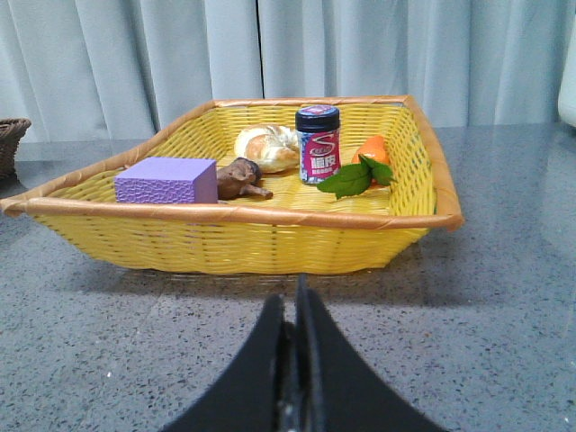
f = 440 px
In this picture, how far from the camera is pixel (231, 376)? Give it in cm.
7.6 cm

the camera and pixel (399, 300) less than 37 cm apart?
yes

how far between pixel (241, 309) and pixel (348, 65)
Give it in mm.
521 mm

